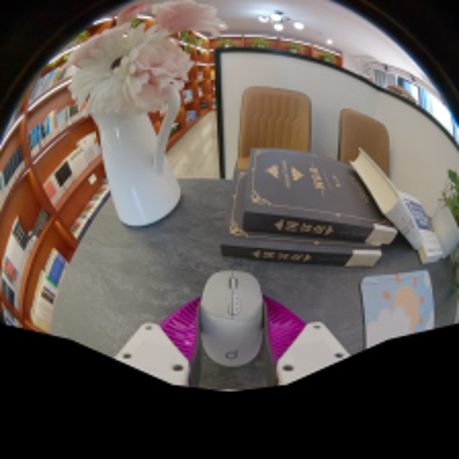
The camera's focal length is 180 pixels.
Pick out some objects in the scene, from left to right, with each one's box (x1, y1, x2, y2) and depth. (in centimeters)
1. thick black book: [221, 170, 381, 266], 20.8 cm
2. brown leather chair: [236, 86, 311, 168], 85.6 cm
3. thick black book: [242, 148, 398, 246], 21.1 cm

